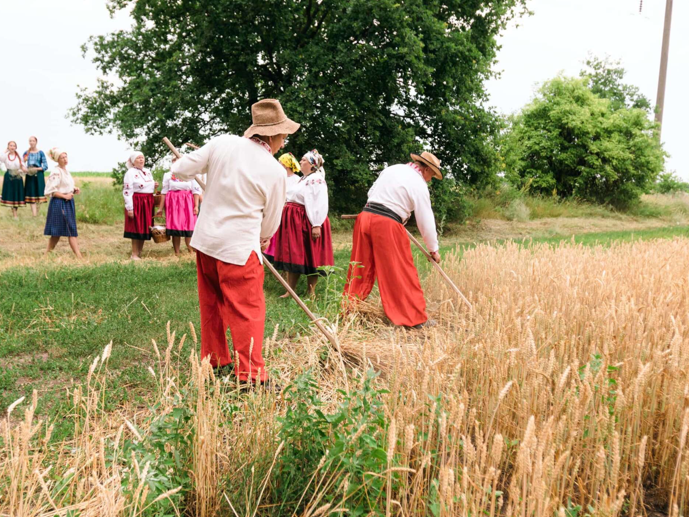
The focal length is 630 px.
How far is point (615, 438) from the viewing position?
1.98 m

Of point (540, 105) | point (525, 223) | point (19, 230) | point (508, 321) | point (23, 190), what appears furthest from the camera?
point (540, 105)

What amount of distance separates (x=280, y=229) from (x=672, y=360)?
5298mm

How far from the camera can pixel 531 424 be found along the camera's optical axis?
1.99m

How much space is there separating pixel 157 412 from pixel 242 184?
1.51m

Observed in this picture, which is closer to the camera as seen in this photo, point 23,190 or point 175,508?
point 175,508

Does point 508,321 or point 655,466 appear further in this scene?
point 508,321

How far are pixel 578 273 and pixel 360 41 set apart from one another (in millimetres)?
10899

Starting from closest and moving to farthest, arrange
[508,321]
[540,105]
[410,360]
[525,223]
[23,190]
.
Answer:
[410,360] < [508,321] < [23,190] < [525,223] < [540,105]

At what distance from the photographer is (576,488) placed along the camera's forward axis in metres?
2.79

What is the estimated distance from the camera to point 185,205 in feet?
35.3

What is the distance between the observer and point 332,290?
18.8 ft

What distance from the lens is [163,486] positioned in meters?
2.38

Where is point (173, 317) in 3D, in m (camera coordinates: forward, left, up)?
(5.98, 1.66, -0.57)

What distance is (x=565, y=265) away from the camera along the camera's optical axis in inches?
266

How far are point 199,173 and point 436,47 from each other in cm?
1269

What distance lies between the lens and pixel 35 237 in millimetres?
11854

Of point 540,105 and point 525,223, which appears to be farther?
point 540,105

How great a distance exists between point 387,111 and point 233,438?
49.2ft

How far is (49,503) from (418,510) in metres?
1.50

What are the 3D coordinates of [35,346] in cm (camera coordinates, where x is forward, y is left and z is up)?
(513, 259, -74)

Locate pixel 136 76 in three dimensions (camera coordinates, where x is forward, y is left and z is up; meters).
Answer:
(15.69, 5.22, 4.56)

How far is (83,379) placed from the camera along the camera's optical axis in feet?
14.4
